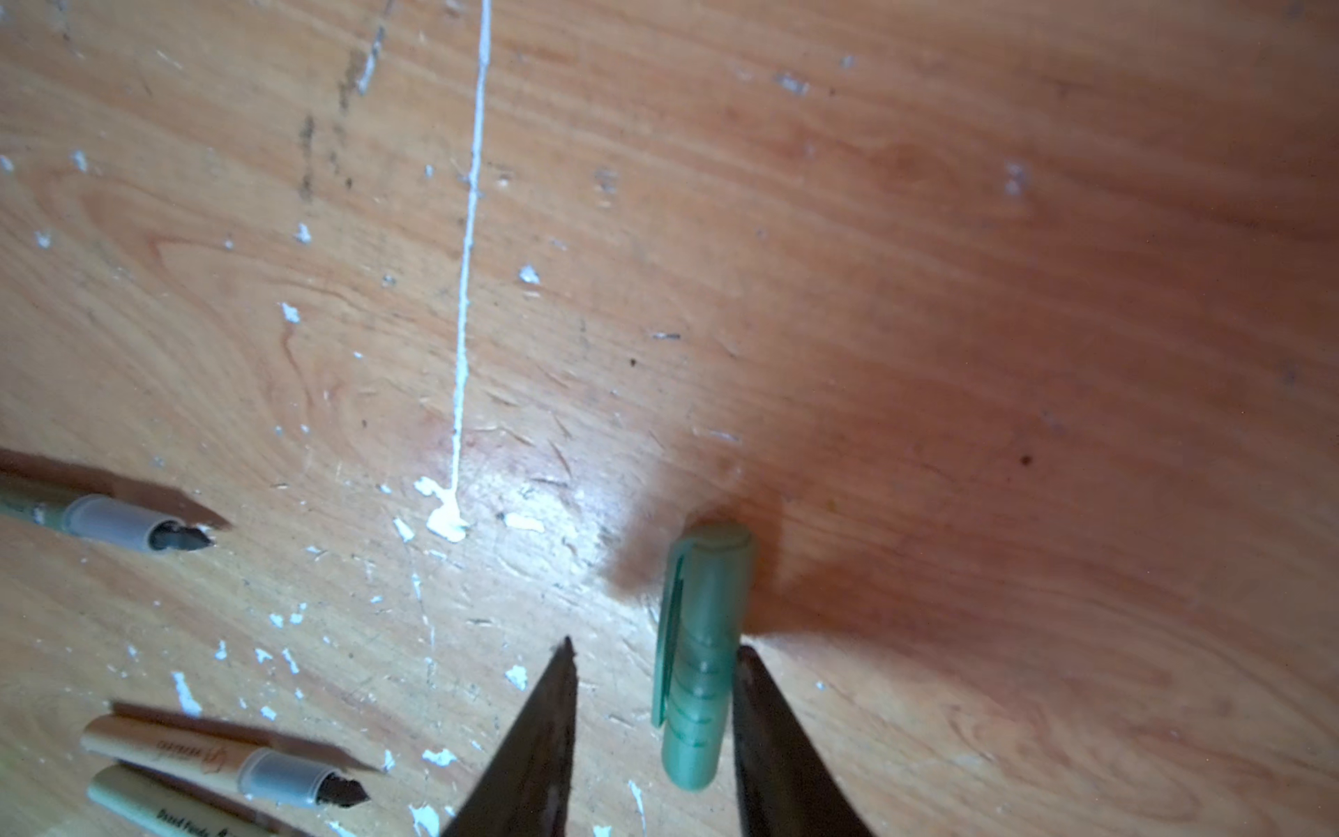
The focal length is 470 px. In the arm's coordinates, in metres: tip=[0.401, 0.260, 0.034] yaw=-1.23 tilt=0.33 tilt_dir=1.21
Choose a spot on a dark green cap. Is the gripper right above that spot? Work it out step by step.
Dark green cap: pixel (704, 651)
Going straight down, the gripper lands at: (657, 648)
Gap right in the picture ≈ 0.011 m
Gap up in the picture ≈ 0.005 m
Picture right, in the arm's axes = (cos(yaw), sin(yaw)) = (cos(-1.23), sin(-1.23)) = (0.334, -0.942)
Picture up, in the arm's axes = (-sin(yaw), cos(yaw)) = (0.942, 0.334)
Move = gap right × picture right + gap up × picture up = 0.011 × (0.334, -0.942) + 0.005 × (0.942, 0.334) = (0.008, -0.009) m
Target = tip + move = (0.401, 0.260) + (0.008, -0.009) = (0.409, 0.251) m
Length of the move = √(0.008² + (-0.009)²) = 0.012 m
Lined up (within 0.02 m)? 0.012 < 0.02, so yes
